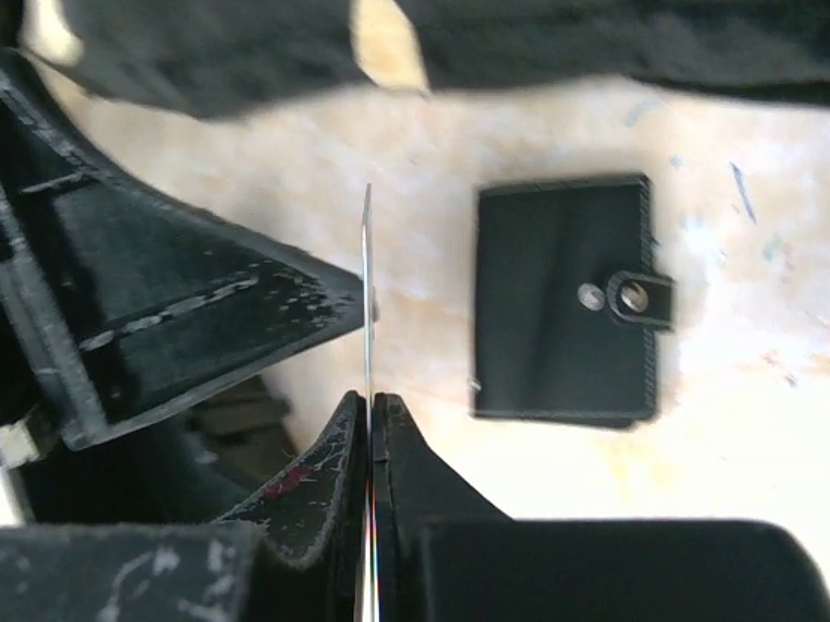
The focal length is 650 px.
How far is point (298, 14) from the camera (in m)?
0.281
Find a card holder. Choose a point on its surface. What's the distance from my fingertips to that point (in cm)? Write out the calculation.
Where the fingertips would meet: pixel (375, 404), depth ≈ 14.9 cm
Card holder: pixel (576, 302), depth ≈ 27.6 cm
Ahead = object depth − fingertip depth = 27.6 − 14.9 = 12.7 cm
Right of the fingertips ≈ 8.2 cm
Down from the fingertips ≈ -2.6 cm
Straight-line distance = √(ahead² + right² + down²) = √(12.7² + 8.2² + (-2.6)²) = 15.3 cm
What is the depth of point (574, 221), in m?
0.278
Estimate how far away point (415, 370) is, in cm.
31.9
